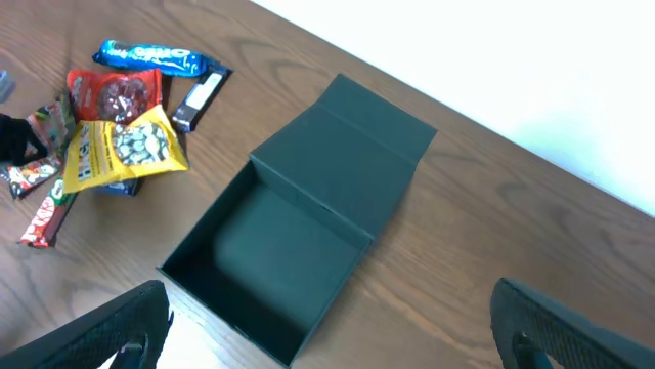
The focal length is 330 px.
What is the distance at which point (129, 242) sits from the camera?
48.3 cm

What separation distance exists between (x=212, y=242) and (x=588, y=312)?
555 millimetres

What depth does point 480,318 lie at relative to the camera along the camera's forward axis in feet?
1.537

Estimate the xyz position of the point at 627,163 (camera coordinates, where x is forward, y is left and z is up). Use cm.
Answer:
(49.6, -45.7, 2.9)

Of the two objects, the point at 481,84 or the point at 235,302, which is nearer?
the point at 235,302

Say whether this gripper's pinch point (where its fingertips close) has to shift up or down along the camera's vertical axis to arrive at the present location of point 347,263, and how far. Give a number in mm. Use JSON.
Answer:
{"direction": "down", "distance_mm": 83}

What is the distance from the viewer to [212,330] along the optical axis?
449 mm

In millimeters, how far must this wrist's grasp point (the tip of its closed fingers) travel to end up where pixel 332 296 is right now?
363

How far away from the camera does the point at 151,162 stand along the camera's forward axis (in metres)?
0.489

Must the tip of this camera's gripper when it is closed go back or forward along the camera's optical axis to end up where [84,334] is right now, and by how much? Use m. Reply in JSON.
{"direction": "back", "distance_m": 0.029}

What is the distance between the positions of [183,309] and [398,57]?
0.525 metres

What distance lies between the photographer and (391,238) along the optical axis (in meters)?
0.502

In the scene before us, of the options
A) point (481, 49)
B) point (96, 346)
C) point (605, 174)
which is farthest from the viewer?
point (605, 174)

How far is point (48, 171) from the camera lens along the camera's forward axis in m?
0.496

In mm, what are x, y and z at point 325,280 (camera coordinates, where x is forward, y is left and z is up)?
(475, -2, -139)

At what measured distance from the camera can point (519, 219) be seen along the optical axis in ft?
1.708

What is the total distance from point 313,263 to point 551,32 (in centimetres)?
44.0

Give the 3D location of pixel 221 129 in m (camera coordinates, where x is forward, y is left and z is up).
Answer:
(0.550, 0.170, 0.088)

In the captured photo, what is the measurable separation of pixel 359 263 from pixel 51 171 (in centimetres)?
48.4

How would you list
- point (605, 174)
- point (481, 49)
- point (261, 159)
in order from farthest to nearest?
point (605, 174)
point (481, 49)
point (261, 159)

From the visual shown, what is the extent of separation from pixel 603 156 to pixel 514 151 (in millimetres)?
121

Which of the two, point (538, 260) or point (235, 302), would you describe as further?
point (538, 260)

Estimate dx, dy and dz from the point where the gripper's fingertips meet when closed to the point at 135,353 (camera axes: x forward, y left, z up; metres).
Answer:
(-0.010, 0.048, -0.009)

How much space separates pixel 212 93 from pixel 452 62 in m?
0.399

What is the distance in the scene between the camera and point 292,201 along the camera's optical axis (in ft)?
1.624

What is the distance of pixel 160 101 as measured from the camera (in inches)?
21.27
